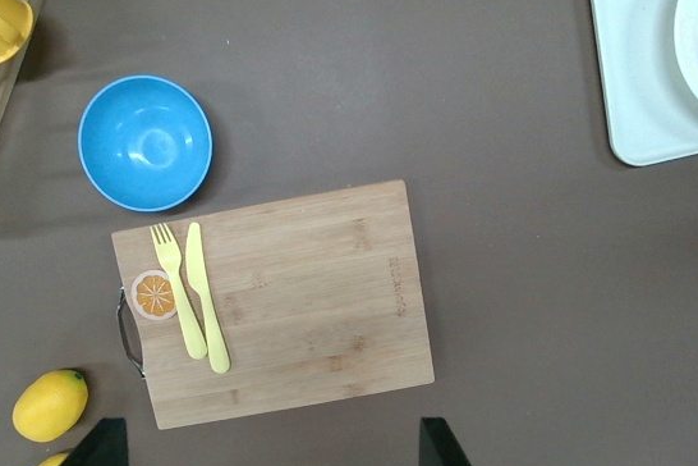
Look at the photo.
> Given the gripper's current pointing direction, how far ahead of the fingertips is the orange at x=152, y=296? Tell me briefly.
15.3 in or so.
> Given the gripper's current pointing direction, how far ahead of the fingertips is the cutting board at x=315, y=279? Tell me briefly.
15.4 in or so.
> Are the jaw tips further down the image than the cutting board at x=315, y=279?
Yes.
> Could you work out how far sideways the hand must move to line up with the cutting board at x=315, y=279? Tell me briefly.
Estimate: 0.8 in to the right.
